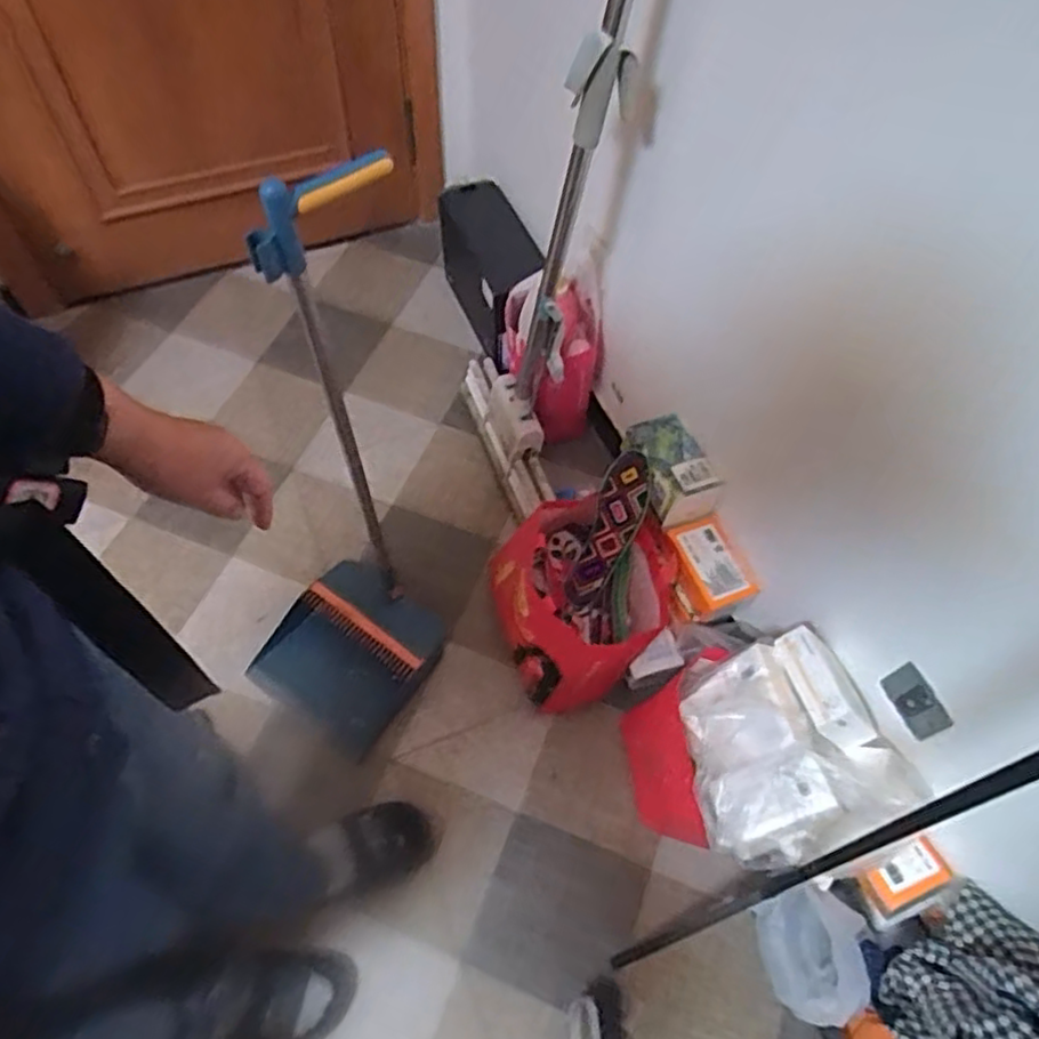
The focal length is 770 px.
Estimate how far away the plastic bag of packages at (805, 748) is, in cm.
97.8
